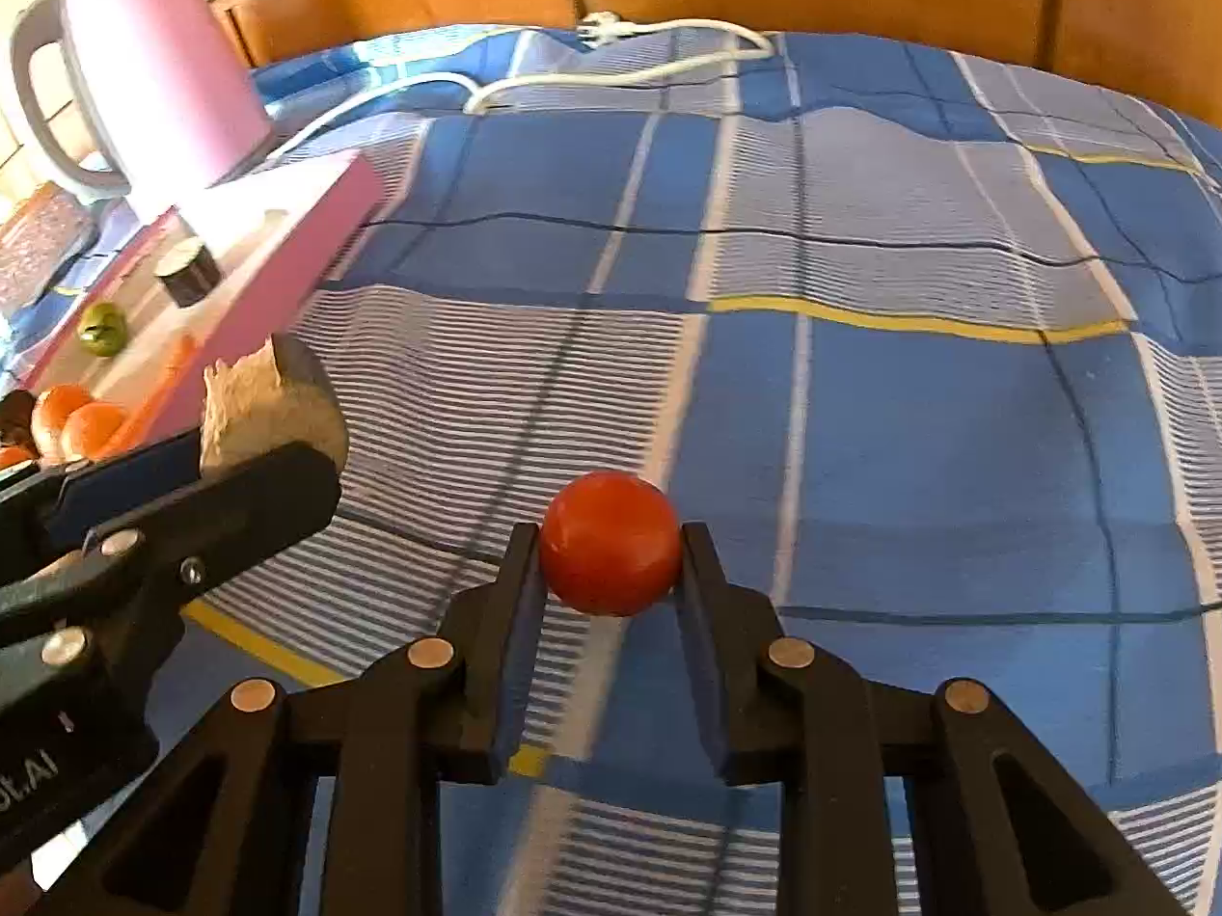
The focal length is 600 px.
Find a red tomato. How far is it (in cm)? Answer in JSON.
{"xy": [608, 532], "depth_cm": 10.5}
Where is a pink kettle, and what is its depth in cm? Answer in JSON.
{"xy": [168, 101], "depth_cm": 31.0}
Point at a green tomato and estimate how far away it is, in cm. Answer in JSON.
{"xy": [103, 328], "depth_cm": 23.9}
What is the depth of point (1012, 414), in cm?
15.0
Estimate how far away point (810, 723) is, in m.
0.06
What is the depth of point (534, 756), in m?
0.11
